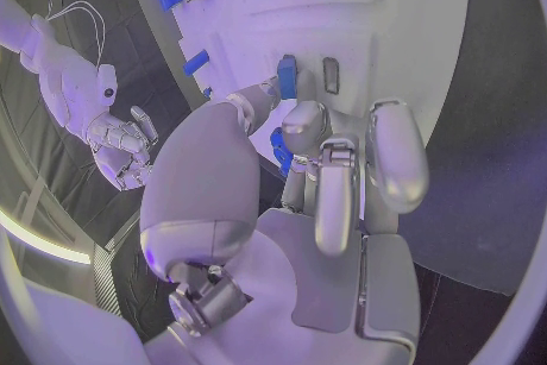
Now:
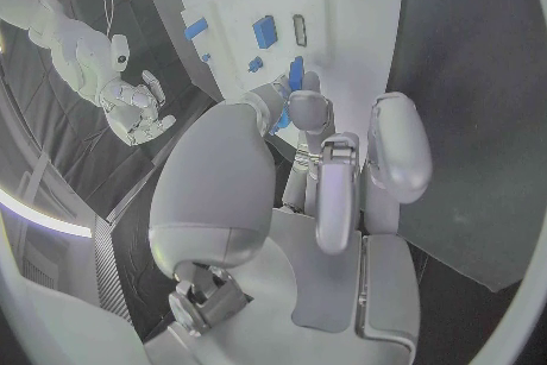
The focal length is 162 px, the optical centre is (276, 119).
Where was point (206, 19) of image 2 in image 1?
[207, 52]
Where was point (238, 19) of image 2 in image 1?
[247, 55]
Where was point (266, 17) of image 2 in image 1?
[286, 56]
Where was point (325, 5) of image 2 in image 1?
[369, 50]
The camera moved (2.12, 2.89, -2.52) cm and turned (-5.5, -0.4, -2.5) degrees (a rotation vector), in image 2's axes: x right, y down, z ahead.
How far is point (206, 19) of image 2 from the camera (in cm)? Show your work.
In image 1: (207, 52)
Lens distortion: too large to triangulate
Depth: about 22.8 cm
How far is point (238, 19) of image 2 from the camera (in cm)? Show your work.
In image 1: (247, 55)
Lens distortion: too large to triangulate
Depth: about 18.8 cm
